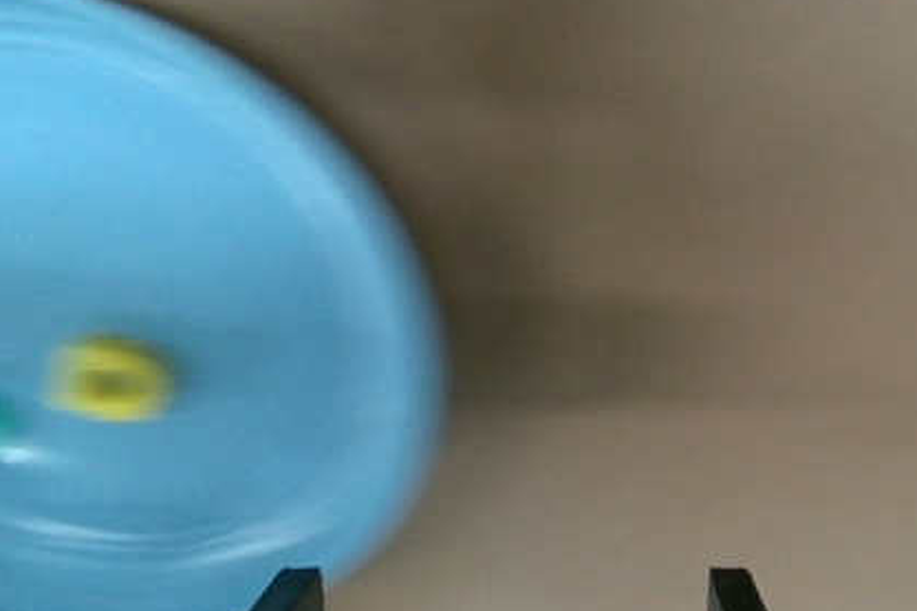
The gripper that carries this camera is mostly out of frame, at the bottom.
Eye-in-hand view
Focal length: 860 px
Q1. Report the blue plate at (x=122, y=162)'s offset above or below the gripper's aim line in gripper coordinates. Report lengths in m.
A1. 0.087 up

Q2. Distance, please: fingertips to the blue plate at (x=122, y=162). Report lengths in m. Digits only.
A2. 0.149

